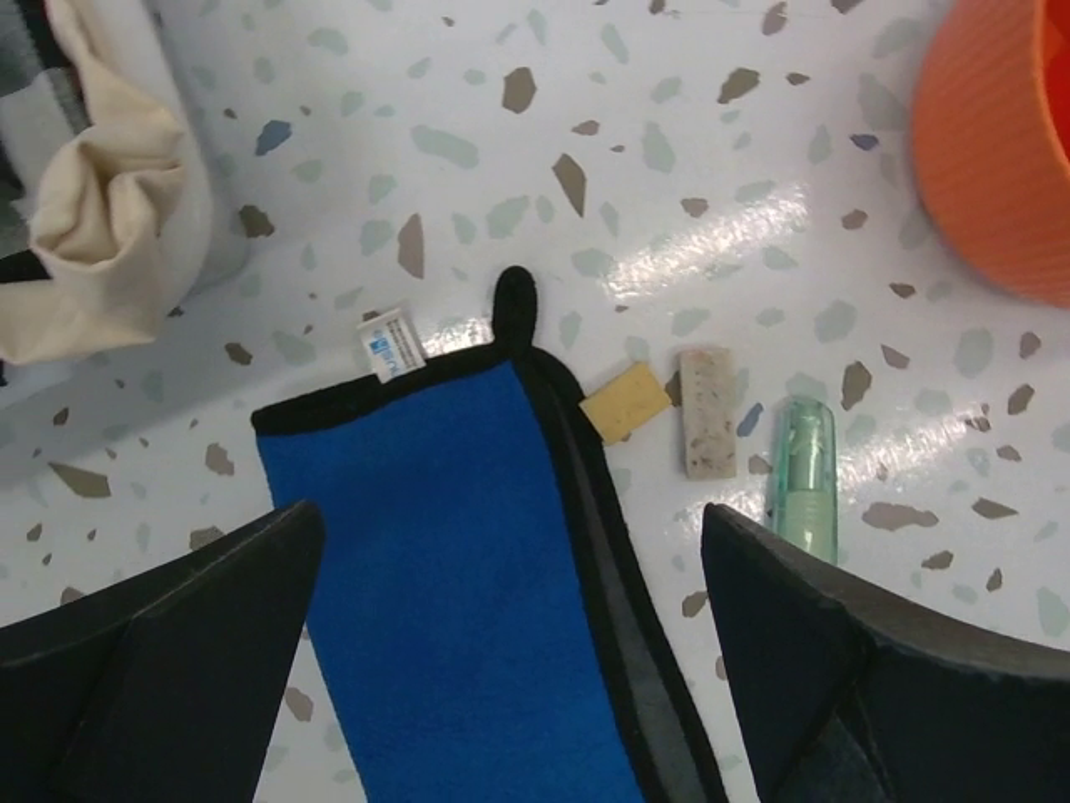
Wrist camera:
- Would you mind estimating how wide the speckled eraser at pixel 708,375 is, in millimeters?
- 20 millimeters
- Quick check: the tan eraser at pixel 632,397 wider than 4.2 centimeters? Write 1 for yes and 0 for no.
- 0
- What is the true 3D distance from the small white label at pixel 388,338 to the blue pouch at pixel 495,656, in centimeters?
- 14.7 centimeters
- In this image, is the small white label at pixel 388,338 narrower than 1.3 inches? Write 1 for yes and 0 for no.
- 1
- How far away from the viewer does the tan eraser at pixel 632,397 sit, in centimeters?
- 27.0 centimeters
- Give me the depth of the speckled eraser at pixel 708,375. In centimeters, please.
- 26.9 centimeters
